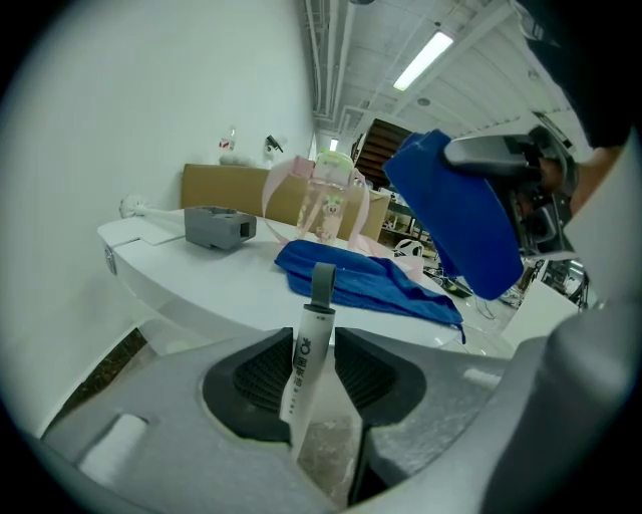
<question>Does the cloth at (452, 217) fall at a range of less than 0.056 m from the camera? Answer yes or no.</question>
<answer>No</answer>
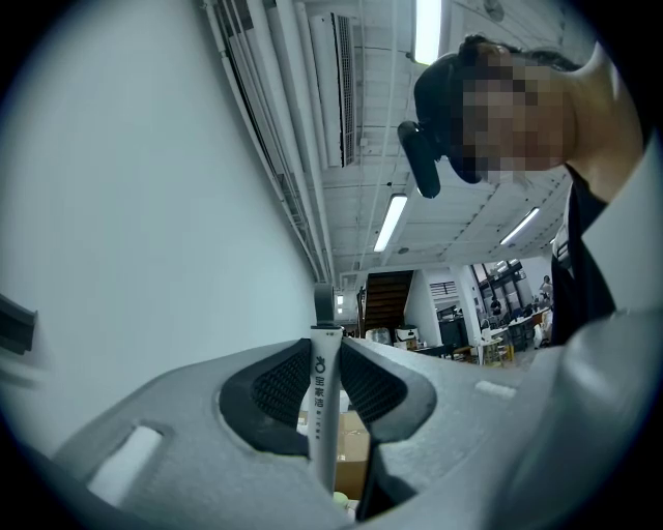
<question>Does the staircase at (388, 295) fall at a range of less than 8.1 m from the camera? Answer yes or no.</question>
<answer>Yes</answer>
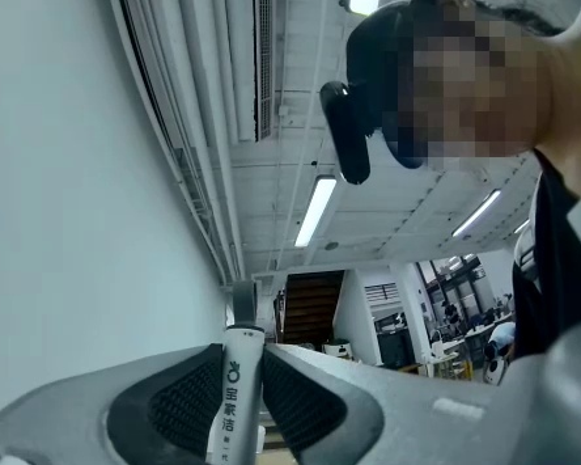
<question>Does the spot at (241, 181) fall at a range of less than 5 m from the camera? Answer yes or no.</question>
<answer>Yes</answer>
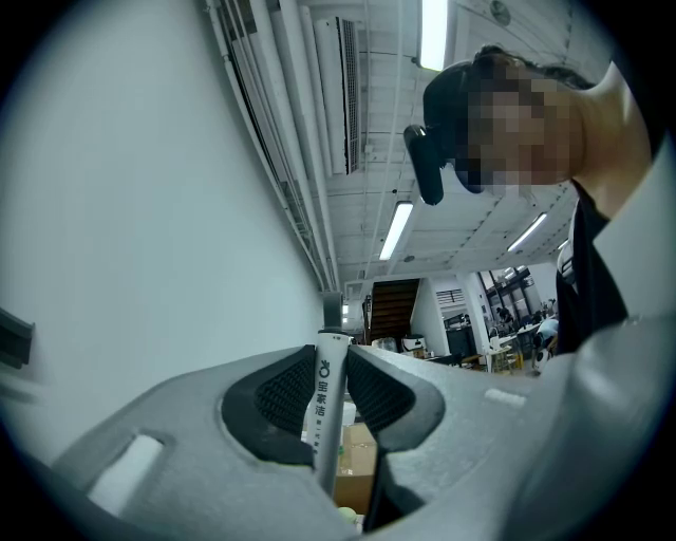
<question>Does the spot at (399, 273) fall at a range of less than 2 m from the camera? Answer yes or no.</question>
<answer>No</answer>
